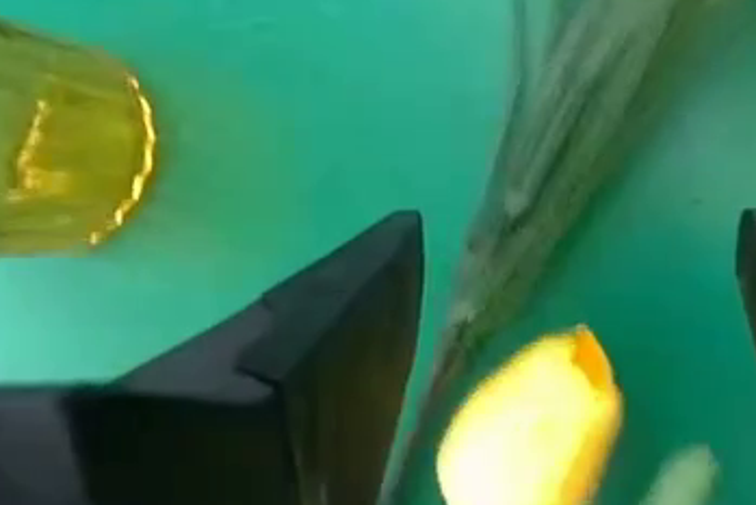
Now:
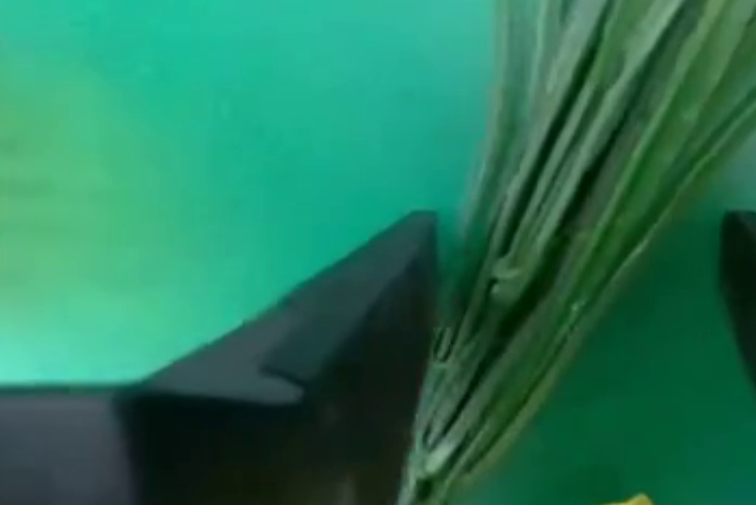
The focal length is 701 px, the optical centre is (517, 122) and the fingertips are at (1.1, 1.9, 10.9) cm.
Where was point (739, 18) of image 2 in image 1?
[647, 50]
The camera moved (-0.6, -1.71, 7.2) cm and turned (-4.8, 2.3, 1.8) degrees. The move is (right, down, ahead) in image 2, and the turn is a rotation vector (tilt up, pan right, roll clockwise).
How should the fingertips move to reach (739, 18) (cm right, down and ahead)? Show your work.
Same point in image 1: (647, 50)
Lens distortion: small
Without the rotation = (647, 50) rotated by (4.8, -2.3, -1.8) degrees = (616, -13)
Disparity in x = 616 − 739 = -123 px
Pixels from centre = 616 − 517 = 99 px
Depth = (focal length × move right − pixels from centre × move ahead) ÷ disparity = (701 × (-0.6) − 99 × 7.2) ÷ (-123) = (-420.6 − 712.8) ÷ (-123) = -1133.4 ÷ (-123) = 9.2 cm
Right of the camera = (x − centre x) × depth ÷ focal length = (739 − 517) × 9.2 ÷ 701 = 2.9 cm
Down from the camera = (y − centre y) × depth ÷ focal length = (18 − 122) × 9.2 ÷ 701 = -1.4 cm
From the fingertips = (right, down, depth) − fingertips = (2.9, -1.4, 9.2) − (1.1, 1.9, 10.9) = (1.8, -3.3, -1.7) cm
Between the fingers? no
